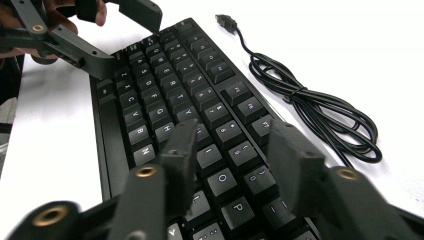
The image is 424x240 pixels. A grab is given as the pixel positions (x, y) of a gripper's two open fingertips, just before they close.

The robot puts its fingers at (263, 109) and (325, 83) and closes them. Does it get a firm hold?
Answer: Yes

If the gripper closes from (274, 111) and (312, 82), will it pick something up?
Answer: Yes

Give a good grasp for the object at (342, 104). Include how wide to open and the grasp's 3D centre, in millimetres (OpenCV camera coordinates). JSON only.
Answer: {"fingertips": [[268, 105], [309, 81]], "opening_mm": 41, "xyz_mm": [62, -21, 174]}

